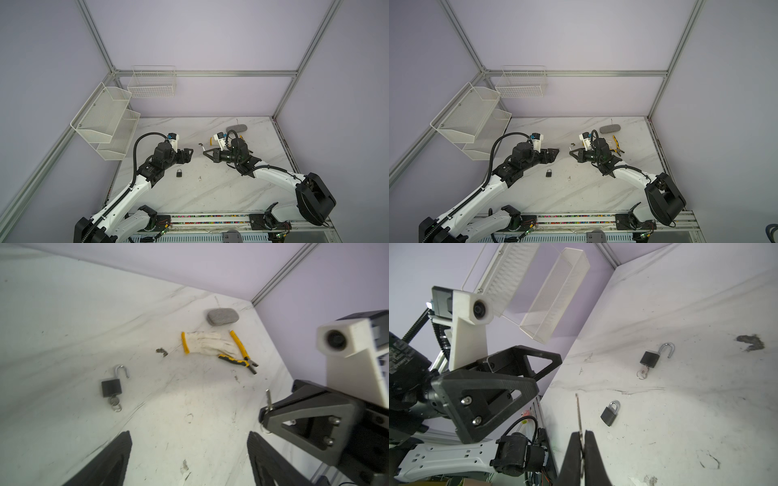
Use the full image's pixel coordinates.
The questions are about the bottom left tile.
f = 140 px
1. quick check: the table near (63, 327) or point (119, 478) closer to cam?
Point (119, 478)
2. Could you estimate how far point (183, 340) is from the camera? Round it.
Approx. 40 cm
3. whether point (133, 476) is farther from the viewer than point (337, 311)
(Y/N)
N
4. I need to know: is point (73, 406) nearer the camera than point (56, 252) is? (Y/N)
Y
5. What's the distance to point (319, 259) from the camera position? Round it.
Approx. 55 cm
